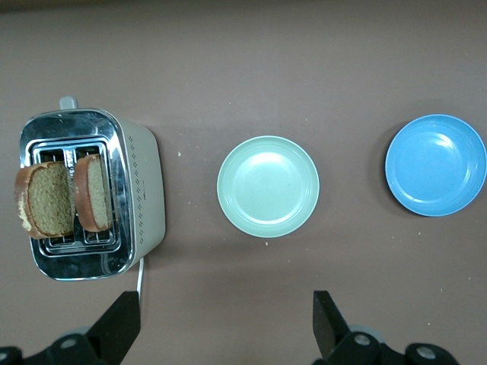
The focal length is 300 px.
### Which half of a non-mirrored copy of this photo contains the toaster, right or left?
left

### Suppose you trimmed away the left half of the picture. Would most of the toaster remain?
no

